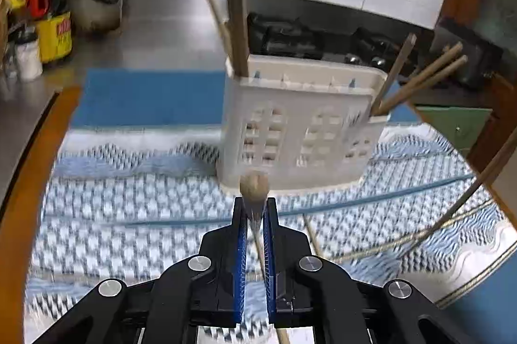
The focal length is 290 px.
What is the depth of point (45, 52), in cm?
52.0
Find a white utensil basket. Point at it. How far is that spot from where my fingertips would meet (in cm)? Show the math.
Where the fingertips would meet: at (255, 208), depth ≈ 13.1 cm
White utensil basket: at (295, 123), depth ≈ 28.3 cm
Ahead = object depth - fingertip depth = 28.3 - 13.1 = 15.2 cm
Right of the fingertips ≈ 4.0 cm
Down from the fingertips ≈ -4.5 cm
Straight-line distance = √(ahead² + right² + down²) = √(15.2² + 4.0² + (-4.5)²) = 16.3 cm
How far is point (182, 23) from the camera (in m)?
0.91
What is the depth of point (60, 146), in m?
0.34
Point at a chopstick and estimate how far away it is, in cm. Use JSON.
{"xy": [406, 91], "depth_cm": 30.3}
